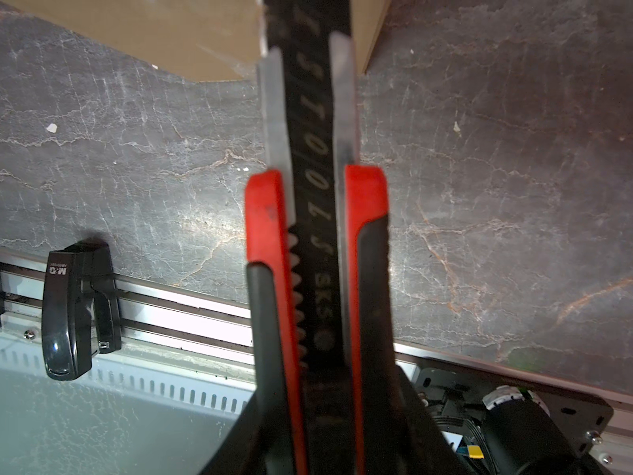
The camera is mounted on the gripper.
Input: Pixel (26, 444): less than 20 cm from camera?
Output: no
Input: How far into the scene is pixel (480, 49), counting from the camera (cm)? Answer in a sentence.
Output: Pixel (480, 49) sits 18.4 cm from the camera.
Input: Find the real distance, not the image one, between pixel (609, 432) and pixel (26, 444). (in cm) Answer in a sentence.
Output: The real-world distance between pixel (609, 432) and pixel (26, 444) is approximately 64.6 cm.
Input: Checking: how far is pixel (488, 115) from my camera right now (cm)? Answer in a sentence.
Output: The image puts pixel (488, 115) at a depth of 19.6 cm.
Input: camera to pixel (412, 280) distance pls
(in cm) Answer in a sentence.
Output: Pixel (412, 280) sits 24.0 cm from the camera.
